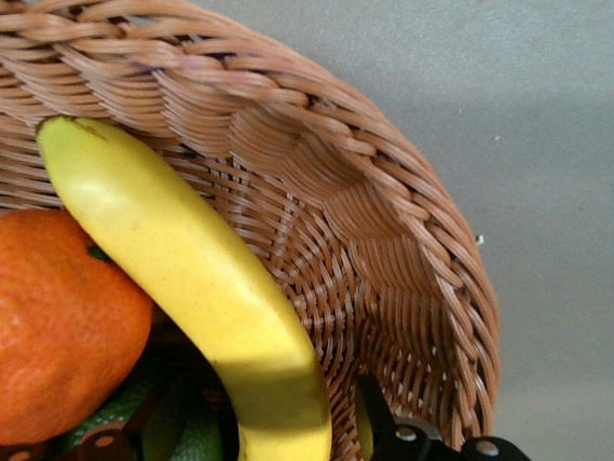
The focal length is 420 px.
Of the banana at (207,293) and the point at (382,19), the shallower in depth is the banana at (207,293).
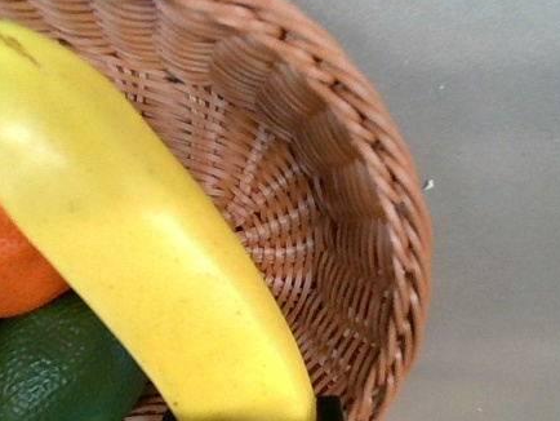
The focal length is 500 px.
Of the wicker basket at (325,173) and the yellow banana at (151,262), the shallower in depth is the yellow banana.
